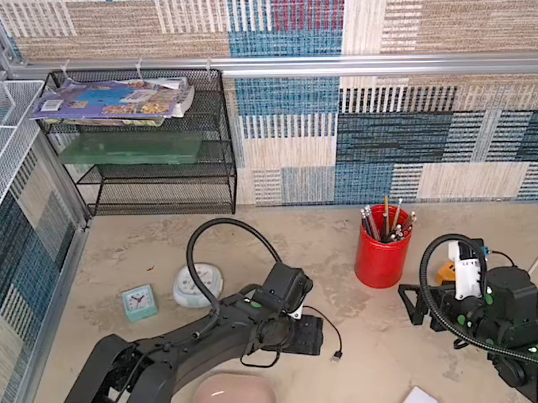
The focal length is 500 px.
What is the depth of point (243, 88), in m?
1.02
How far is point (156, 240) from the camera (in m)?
1.18
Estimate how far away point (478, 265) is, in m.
0.74
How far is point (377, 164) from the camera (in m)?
1.18
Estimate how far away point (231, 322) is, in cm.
63.2
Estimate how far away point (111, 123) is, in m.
0.81
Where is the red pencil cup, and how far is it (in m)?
(379, 268), 1.037 m
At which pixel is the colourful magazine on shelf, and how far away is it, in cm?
(117, 99), 84.3 cm
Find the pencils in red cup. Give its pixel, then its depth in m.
(386, 228), 1.036 m
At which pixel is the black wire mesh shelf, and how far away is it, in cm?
(186, 160), 96.2 cm
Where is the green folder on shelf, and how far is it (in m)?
(85, 147), 1.013 m
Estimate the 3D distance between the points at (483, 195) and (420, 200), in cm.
15.7
